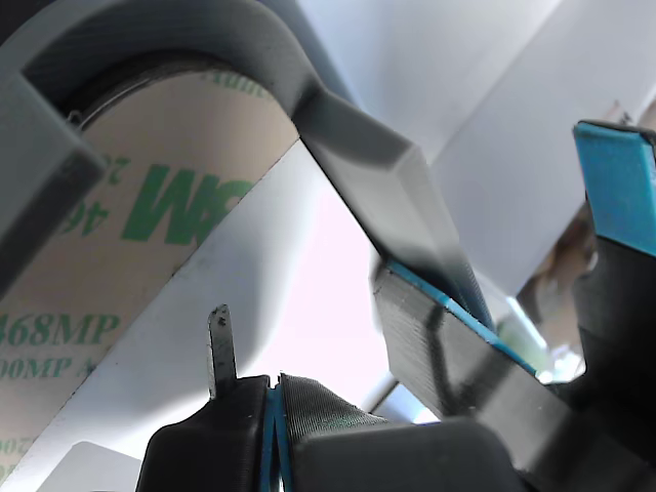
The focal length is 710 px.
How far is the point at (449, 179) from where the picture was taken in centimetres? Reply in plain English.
The depth is 33.1 cm.
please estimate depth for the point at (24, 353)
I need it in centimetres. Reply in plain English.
The camera is 9.2 cm from the point at (24, 353).
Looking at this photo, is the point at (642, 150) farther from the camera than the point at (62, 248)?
yes
